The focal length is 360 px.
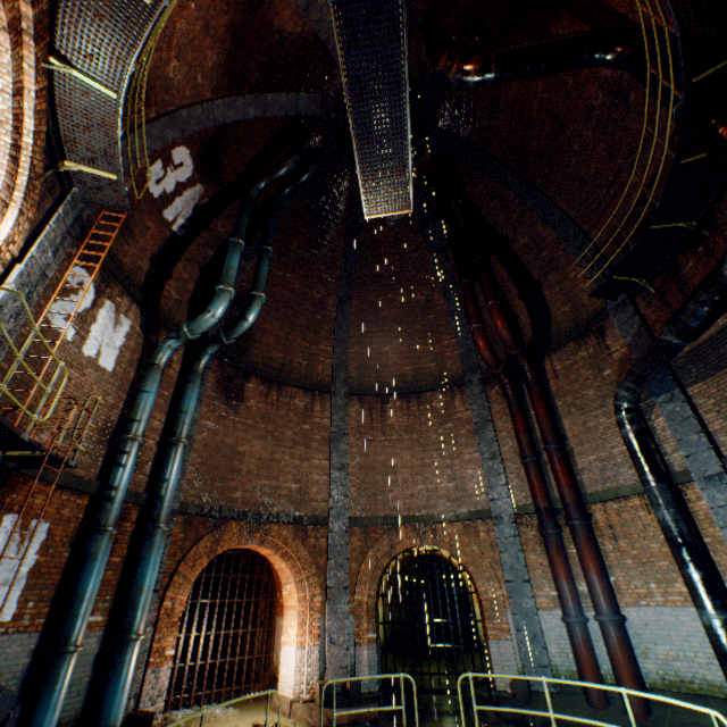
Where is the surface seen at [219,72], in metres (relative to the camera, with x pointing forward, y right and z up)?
(10.19, -4.03, 8.17)

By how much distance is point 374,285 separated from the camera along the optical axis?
16.5 metres

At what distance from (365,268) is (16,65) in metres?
12.3

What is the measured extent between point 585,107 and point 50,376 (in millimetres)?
14951

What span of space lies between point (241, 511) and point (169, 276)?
760cm

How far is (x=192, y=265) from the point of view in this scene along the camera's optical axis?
12219 millimetres

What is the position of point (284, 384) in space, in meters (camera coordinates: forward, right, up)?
(14.16, -3.07, -0.82)

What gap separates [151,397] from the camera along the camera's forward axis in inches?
368

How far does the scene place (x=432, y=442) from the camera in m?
13.8

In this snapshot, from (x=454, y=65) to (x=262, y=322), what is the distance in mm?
10106

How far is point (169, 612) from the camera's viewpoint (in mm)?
8750

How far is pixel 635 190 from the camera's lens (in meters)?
10.1

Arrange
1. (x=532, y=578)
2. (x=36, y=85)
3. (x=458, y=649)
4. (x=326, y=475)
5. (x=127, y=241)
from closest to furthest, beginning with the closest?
(x=36, y=85), (x=127, y=241), (x=532, y=578), (x=326, y=475), (x=458, y=649)

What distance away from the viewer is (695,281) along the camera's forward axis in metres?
8.66

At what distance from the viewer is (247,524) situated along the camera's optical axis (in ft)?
35.9

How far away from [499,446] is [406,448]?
11.0ft

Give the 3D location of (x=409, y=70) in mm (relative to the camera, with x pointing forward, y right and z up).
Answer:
(11867, 1502, 9549)

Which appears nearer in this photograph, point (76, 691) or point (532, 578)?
point (76, 691)

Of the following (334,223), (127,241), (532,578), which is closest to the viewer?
(127,241)

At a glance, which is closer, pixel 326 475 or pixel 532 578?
pixel 532 578

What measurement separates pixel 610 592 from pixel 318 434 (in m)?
9.62

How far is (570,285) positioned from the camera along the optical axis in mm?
12484

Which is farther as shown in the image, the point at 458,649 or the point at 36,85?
the point at 458,649
